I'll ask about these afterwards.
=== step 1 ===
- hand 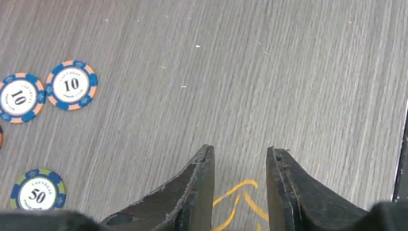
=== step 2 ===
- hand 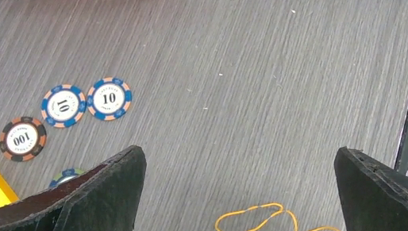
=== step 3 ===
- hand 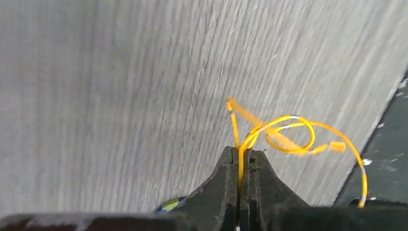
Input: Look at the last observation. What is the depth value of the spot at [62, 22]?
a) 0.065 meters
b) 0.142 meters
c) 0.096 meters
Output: b
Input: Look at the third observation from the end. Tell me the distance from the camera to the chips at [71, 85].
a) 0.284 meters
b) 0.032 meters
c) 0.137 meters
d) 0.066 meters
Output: a
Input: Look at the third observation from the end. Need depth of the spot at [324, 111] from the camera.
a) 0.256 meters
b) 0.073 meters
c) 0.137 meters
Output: a
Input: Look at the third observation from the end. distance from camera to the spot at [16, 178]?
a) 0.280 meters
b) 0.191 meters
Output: a
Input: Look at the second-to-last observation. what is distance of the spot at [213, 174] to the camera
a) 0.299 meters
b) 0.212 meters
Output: a
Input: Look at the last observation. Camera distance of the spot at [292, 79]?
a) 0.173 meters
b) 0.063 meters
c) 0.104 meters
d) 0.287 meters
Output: a
